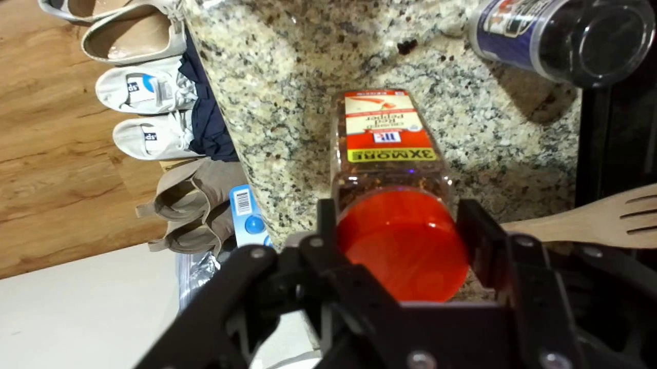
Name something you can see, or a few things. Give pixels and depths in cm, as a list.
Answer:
- granite counter (287,92): 28.3 cm
- red lid (404,243): 14.9 cm

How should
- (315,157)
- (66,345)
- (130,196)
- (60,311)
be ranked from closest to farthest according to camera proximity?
(315,157), (66,345), (60,311), (130,196)

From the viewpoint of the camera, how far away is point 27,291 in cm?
122.1

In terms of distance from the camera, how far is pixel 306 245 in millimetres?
123

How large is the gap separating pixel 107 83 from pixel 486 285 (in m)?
0.68

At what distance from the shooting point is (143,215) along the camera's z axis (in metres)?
0.63

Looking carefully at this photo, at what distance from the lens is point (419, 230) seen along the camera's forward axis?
0.481ft

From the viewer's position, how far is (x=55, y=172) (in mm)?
1179

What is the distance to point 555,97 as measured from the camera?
0.997 feet

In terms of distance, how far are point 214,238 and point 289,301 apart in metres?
0.63

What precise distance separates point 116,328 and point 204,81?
75.1cm

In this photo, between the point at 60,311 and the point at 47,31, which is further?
the point at 60,311

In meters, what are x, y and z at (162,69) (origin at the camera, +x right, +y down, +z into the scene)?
(-0.268, -0.185, 0.601)

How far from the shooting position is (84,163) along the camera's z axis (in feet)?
3.86

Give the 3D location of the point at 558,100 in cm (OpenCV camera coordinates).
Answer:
(18.4, -6.9, 30.5)

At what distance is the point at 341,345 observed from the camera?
3.34 inches

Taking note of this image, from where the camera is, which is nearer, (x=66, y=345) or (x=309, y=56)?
(x=309, y=56)

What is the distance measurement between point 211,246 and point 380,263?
0.60 meters
